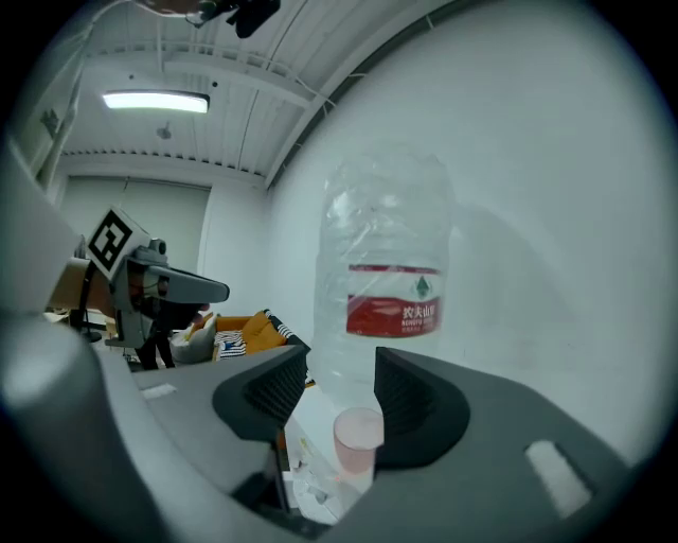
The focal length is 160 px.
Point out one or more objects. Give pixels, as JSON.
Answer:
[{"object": "cup", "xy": [358, 437]}]

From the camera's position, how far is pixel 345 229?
24.7 centimetres

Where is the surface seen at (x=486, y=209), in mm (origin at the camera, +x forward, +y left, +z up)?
(344, -408, 169)

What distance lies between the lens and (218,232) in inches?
87.20

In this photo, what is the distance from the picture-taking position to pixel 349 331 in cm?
23.1

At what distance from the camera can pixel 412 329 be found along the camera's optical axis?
21.6cm

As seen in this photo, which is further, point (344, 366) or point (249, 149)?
point (249, 149)

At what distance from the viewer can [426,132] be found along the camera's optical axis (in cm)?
48.8

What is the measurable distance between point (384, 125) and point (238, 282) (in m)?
2.73

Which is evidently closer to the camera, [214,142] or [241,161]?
[214,142]

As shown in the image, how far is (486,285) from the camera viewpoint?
1.114ft

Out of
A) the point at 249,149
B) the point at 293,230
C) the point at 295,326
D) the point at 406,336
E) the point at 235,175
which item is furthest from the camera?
the point at 235,175

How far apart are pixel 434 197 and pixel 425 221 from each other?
0.06 metres

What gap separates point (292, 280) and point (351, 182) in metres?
1.30

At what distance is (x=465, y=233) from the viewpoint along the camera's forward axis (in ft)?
1.29

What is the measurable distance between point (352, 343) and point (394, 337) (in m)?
0.06

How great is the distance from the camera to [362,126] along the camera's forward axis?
2.663ft

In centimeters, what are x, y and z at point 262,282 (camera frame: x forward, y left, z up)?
(255.5, 134.9, -22.3)
